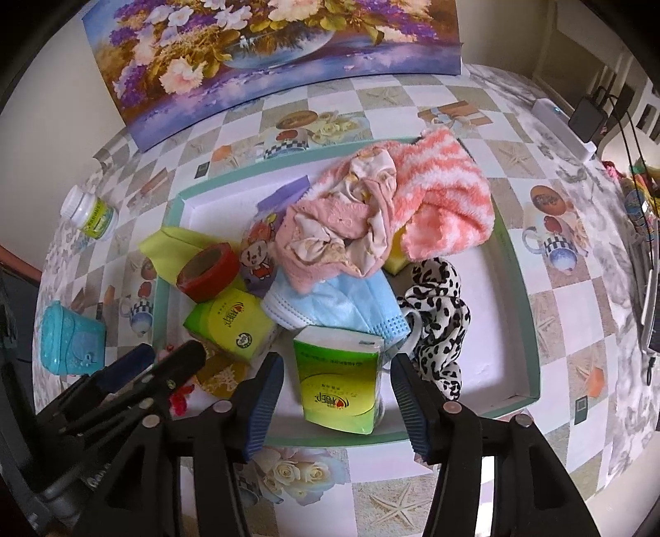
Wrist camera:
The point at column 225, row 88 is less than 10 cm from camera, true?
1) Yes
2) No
2) No
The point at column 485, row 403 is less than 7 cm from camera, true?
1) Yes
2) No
2) No
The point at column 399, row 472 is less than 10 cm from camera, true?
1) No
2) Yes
1) No
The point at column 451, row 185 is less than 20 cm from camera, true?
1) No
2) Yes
2) Yes
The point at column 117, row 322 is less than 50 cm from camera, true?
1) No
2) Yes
2) Yes
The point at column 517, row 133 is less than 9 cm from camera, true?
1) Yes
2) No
2) No
